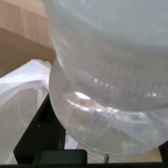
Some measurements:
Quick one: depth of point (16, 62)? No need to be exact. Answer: 0.51 metres
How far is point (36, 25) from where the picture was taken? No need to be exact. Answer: 0.52 metres
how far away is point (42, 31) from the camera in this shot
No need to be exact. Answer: 0.53 metres
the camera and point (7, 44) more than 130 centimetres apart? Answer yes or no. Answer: no
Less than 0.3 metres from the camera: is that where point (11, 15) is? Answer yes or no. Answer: no
